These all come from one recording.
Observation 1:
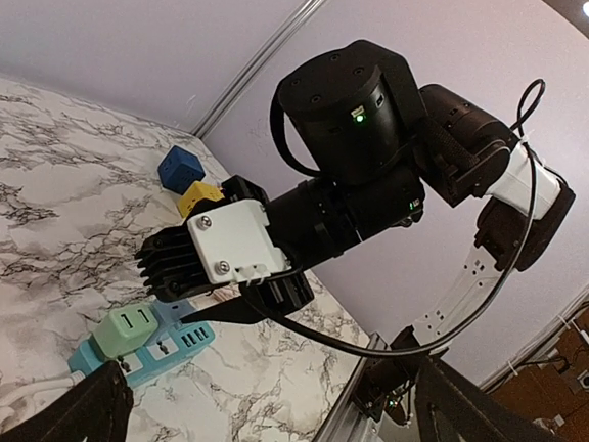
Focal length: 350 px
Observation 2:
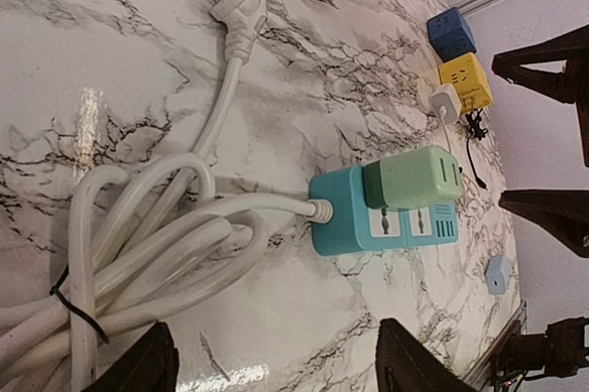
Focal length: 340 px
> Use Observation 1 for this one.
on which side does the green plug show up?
left
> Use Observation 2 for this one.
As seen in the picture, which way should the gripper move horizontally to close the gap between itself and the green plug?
right
